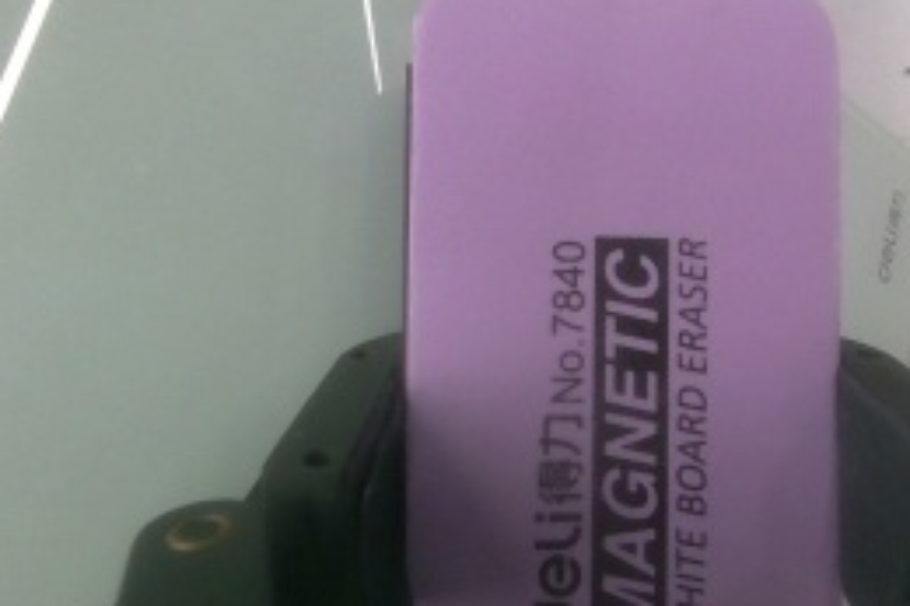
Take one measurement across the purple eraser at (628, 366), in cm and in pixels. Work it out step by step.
True span ≈ 4.5 cm
Endpoints: (407, 366), (834, 366)
Span in pixels = 834 - 407 = 427 px
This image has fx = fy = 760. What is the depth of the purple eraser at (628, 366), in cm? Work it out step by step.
Distance from the camera = focal length · true span / span in pixels = 760 · 4.5 / 427 = 8.0 cm
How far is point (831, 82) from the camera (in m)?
0.083
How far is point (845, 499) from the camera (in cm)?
7.8
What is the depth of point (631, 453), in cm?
7.8
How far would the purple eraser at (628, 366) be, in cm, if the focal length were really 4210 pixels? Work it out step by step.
Distance from the camera = focal length · true span / span in pixels = 4210 · 4.5 / 427 = 44.4 cm
